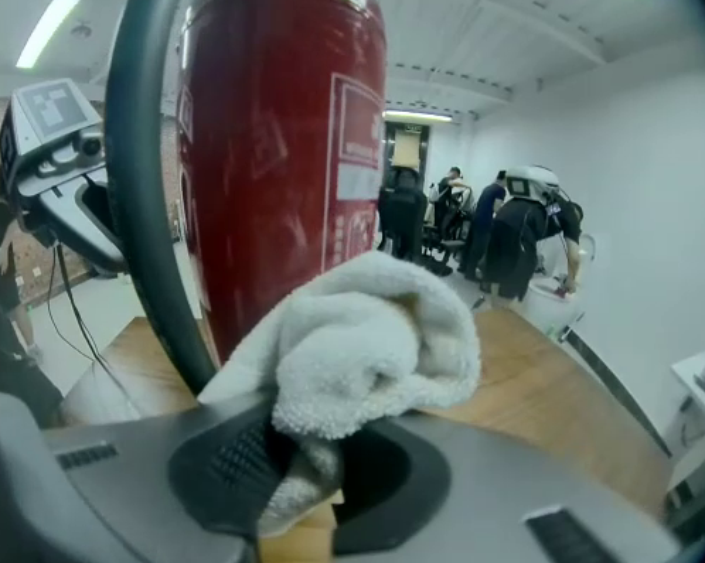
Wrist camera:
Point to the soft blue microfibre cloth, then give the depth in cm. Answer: No soft blue microfibre cloth visible.
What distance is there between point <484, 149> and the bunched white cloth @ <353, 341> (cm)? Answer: 451.6
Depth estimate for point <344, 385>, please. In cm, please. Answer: 7.0
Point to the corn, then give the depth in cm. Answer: Corn not found.
